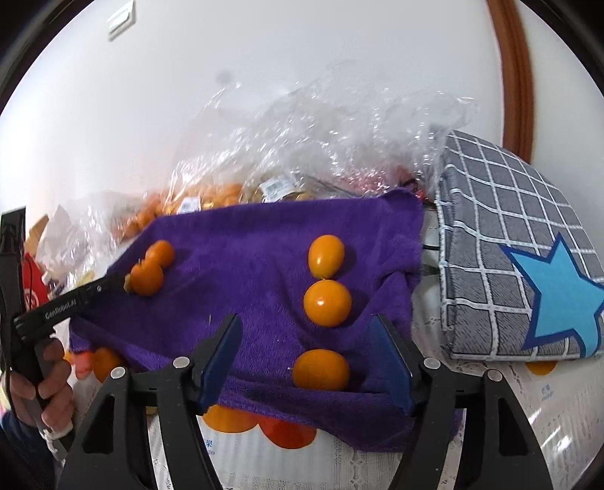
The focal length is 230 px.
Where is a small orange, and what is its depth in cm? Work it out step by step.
Pixel: (328, 302)
Edge pixels: (306, 291), (348, 315)
Size in the image = sqrt((348 - 306)^2 + (315 - 291)^2) = 48 px
Actual size: about 3.4 cm
Distance from the camera = focal length * actual size / size in the image = 230 * 3.4 / 48 = 16.3 cm
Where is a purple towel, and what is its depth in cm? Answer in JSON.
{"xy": [240, 261], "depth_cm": 24.5}
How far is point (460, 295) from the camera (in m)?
0.14
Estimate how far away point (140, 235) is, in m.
0.28
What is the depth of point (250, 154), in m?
0.35
